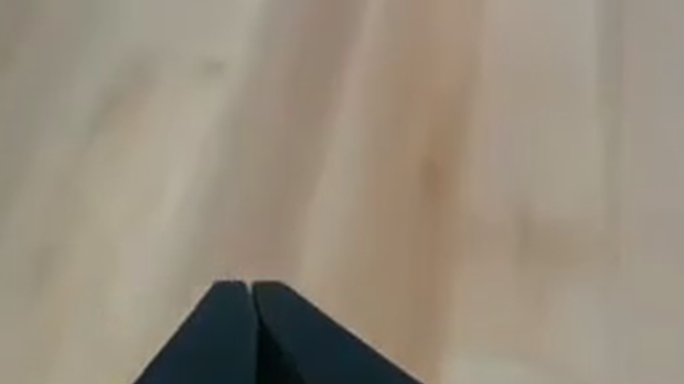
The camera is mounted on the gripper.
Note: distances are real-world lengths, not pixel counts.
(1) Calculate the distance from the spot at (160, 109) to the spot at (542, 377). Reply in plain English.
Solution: The segment joining the spot at (160, 109) and the spot at (542, 377) has a length of 0.159 m.
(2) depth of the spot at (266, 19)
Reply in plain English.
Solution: In this image, the depth of the spot at (266, 19) is roughly 0.350 m.
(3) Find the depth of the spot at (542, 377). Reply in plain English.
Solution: The camera sees the spot at (542, 377) at a depth of 0.258 m.
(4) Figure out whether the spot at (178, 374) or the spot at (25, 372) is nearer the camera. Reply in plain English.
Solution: Of the two, the spot at (25, 372) and the spot at (178, 374), the one nearest the camera is the spot at (178, 374).
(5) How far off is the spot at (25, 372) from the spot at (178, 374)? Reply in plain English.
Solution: Straight-line distance, the spot at (178, 374) to the spot at (25, 372): 0.190 m.
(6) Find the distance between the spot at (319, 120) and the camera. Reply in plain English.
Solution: The range from the camera to the spot at (319, 120) is 0.315 m.
